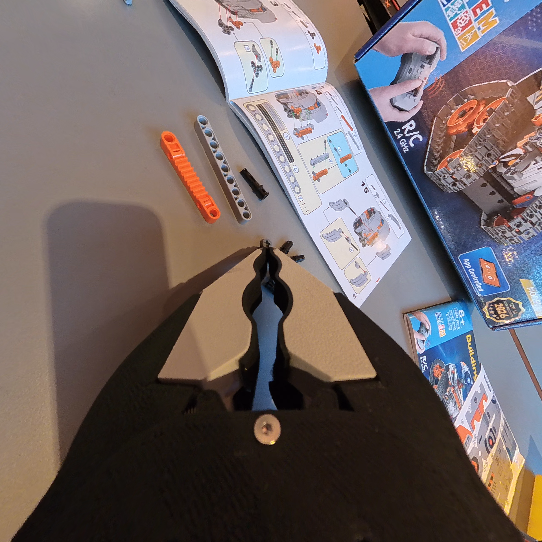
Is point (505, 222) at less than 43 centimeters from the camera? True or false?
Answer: True.
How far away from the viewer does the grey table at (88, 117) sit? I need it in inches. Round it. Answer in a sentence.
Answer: Along the camera's viewing axis, the grey table at (88, 117) is 5 inches out.
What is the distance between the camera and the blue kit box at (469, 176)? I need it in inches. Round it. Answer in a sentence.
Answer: In this image, the depth of the blue kit box at (469, 176) is roughly 8 inches.
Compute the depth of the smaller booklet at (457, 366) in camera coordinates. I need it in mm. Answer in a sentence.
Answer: The estimated depth of the smaller booklet at (457, 366) from the camera is 242 millimeters.
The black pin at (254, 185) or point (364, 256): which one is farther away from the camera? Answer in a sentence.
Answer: Between point (364, 256) and the black pin at (254, 185), the one that lies farther from the camera is point (364, 256).
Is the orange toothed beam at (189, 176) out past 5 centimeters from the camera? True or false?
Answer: True.
